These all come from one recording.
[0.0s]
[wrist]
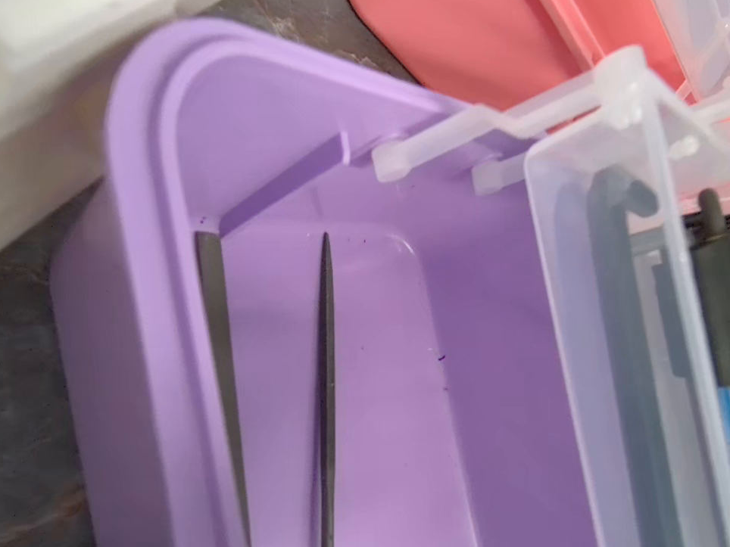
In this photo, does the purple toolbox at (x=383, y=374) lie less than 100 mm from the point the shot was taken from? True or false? false
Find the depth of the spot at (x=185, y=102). Roughly 92 mm from the viewpoint.
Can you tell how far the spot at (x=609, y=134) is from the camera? 115 mm.
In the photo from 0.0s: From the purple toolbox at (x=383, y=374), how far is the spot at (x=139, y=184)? It comes to 120 mm.
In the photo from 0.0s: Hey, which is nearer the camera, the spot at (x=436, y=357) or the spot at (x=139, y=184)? That's the spot at (x=139, y=184).
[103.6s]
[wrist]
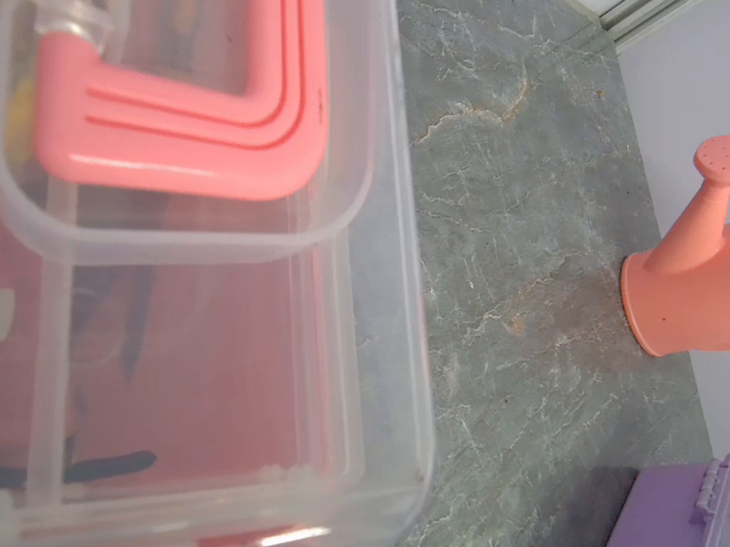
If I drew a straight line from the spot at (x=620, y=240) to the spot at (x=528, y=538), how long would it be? About 301 mm.
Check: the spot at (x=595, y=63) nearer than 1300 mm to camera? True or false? true
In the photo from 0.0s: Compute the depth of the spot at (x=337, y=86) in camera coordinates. Roughly 112 mm.
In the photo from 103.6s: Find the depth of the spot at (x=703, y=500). Its depth is about 320 mm.
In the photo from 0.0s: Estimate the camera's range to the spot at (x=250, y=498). Its depth is about 138 mm.
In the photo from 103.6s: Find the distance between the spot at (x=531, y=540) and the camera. The spot at (x=531, y=540) sits about 300 mm away.
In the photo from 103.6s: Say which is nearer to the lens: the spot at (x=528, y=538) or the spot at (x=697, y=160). The spot at (x=528, y=538) is nearer.
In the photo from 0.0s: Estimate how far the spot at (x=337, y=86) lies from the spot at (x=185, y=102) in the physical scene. The distance is about 33 mm.
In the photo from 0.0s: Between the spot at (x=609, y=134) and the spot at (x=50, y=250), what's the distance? Somewhere around 129 mm.
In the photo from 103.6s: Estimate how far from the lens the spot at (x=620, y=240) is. 494 mm from the camera.
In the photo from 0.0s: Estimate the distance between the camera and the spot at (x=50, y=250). About 121 mm from the camera.
